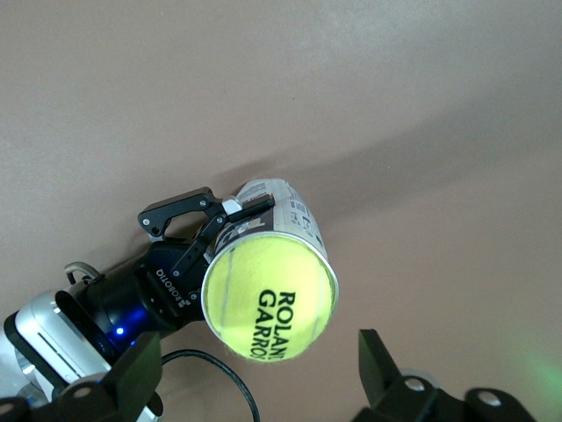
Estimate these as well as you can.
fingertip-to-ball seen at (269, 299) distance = 0.02 m
